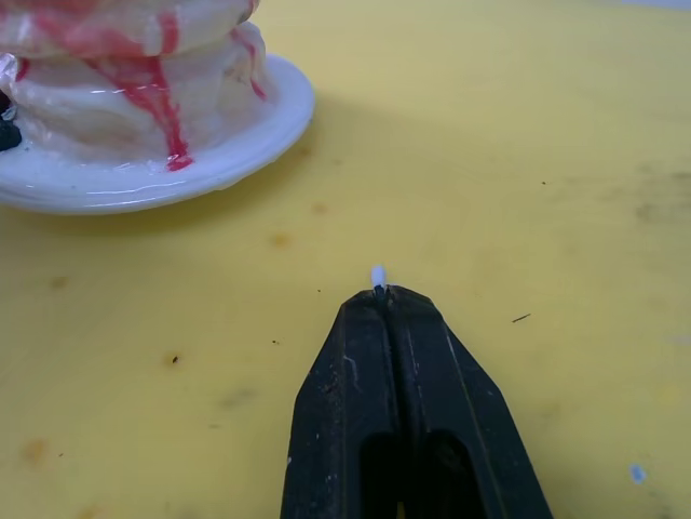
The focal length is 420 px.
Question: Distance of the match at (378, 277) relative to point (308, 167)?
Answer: approximately 5.9 cm

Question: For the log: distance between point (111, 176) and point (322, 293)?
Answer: approximately 7.4 cm

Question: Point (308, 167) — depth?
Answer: approximately 15.1 cm

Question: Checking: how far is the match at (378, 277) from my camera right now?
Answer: approximately 11.2 cm

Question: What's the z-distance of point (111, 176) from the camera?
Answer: approximately 12.5 cm

